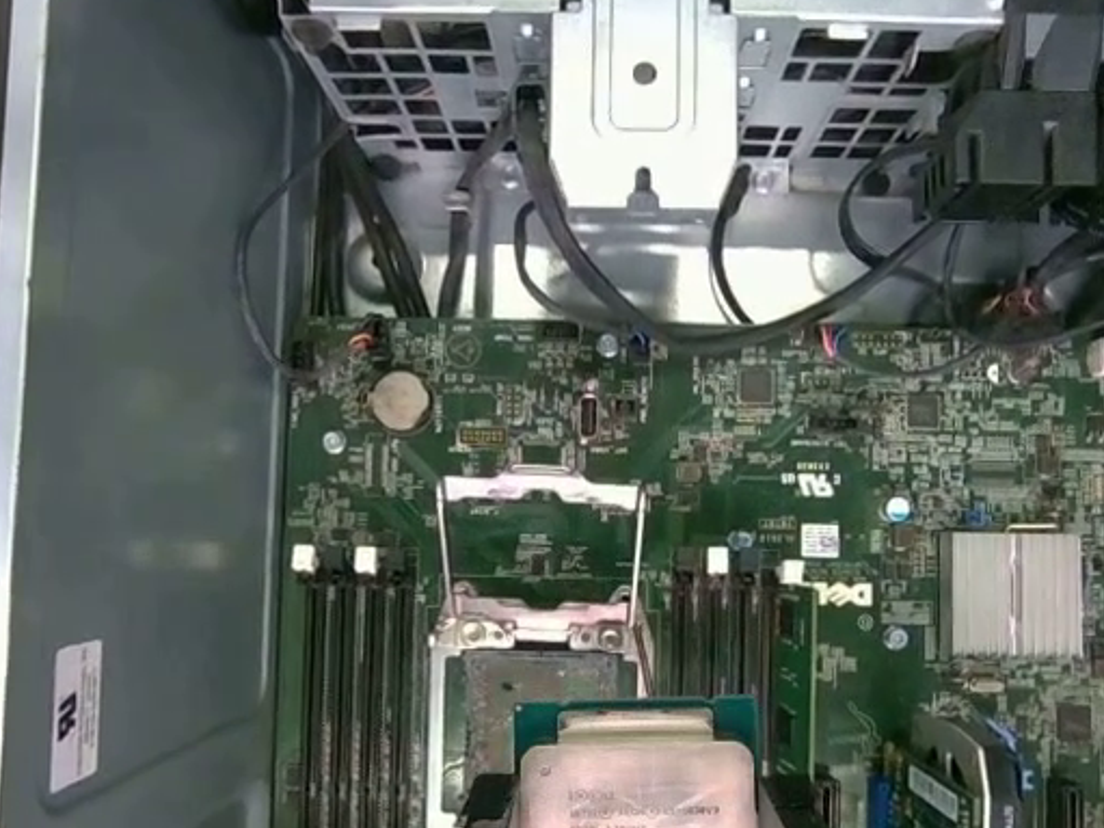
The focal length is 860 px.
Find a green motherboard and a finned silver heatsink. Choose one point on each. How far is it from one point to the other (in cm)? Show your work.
Green motherboard: pixel (787, 554), depth ≈ 29.4 cm
Finned silver heatsink: pixel (1014, 586), depth ≈ 28.3 cm
Gap across the image ≈ 7.4 cm
Depth gap = 29.4 - 28.3 = 1.1 cm
Distance = √(gap across the image² + depth gap²) = √(7.4² + 1.1²) = 7.5 cm
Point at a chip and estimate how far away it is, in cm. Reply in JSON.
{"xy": [923, 405], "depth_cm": 29.7}
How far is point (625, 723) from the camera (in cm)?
16.4
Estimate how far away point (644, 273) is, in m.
0.314
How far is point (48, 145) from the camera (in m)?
0.155
